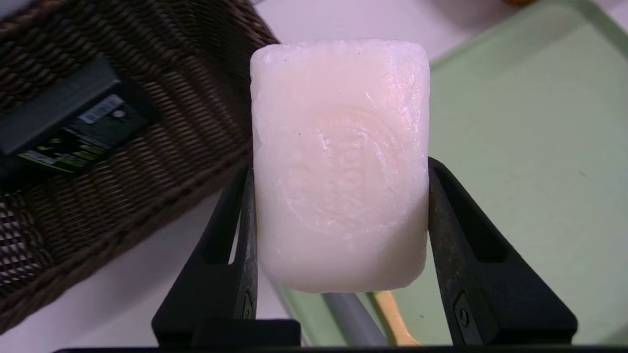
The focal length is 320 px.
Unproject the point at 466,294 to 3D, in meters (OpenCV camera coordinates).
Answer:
(0.037, 0.029, 0.075)

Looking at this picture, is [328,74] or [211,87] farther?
[211,87]

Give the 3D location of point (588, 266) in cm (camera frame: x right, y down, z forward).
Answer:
(22.1, 7.4, 24.9)

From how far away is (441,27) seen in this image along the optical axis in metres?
0.316

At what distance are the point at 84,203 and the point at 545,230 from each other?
40.9cm

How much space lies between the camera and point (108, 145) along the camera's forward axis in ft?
0.957

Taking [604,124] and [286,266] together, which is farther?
[604,124]

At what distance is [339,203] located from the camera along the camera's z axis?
0.325 ft

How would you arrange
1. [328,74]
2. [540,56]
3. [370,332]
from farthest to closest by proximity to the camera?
[540,56] → [370,332] → [328,74]

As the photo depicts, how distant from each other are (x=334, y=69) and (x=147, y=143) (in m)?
0.264

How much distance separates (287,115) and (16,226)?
12.75 inches

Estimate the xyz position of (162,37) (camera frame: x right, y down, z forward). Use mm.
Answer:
(-142, -131, 300)

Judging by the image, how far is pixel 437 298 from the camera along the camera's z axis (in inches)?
10.03

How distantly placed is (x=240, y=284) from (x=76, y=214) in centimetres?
30.3

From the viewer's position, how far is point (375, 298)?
257 mm

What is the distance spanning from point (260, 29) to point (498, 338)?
0.709ft

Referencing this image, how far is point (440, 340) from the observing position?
247 millimetres

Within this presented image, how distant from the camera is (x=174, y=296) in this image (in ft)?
0.222

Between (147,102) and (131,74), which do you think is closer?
(147,102)

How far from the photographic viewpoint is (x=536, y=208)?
0.863ft

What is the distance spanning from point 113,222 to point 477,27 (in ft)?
1.304

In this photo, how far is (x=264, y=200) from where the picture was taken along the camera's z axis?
0.102 meters

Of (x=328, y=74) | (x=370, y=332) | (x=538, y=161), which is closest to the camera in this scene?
(x=328, y=74)
